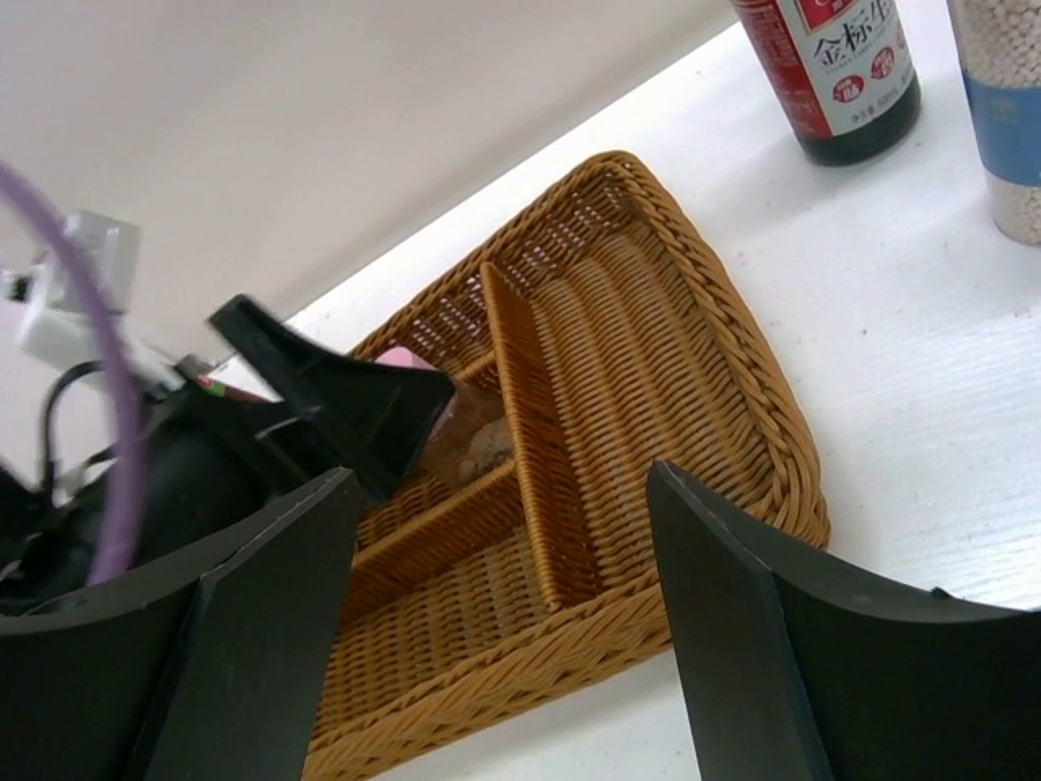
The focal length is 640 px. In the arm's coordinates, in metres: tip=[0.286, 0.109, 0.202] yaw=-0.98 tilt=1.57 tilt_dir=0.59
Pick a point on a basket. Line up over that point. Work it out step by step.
Basket: pixel (505, 593)
Where the gripper would land: (797, 664)
Offset right in the picture ~ -0.145 m
Offset up in the picture ~ 0.066 m
Picture right, in the arm's axes = (cos(yaw), sin(yaw)) = (cos(-0.98), sin(-0.98)) = (0.557, -0.830)
Picture up, in the arm's axes = (-sin(yaw), cos(yaw)) = (0.830, 0.557)
Move = offset right * picture right + offset up * picture up = -0.145 * (0.557, -0.830) + 0.066 * (0.830, 0.557) = (-0.026, 0.157) m
Goal = tip + move = (0.286, 0.109) + (-0.026, 0.157) = (0.260, 0.266) m
Distance to move = sqrt((-0.026)**2 + 0.157**2) = 0.159 m
Lined up before moving (within 0.02 m)? 0.159 >= 0.02, so no
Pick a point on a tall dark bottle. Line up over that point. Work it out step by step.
Tall dark bottle: pixel (833, 56)
Where the gripper would land: (797, 664)
Offset right in the picture ~ 0.120 m
Offset up in the picture ~ 0.241 m
Picture right, in the arm's axes = (cos(yaw), sin(yaw)) = (cos(-0.98), sin(-0.98)) = (0.557, -0.830)
Picture up, in the arm's axes = (-sin(yaw), cos(yaw)) = (0.830, 0.557)
Move = offset right * picture right + offset up * picture up = 0.120 * (0.557, -0.830) + 0.241 * (0.830, 0.557) = (0.267, 0.035) m
Goal = tip + move = (0.286, 0.109) + (0.267, 0.035) = (0.553, 0.144) m
Distance to move = sqrt(0.267**2 + 0.035**2) = 0.269 m
Lined up before moving (within 0.02 m)? 0.269 >= 0.02, so no
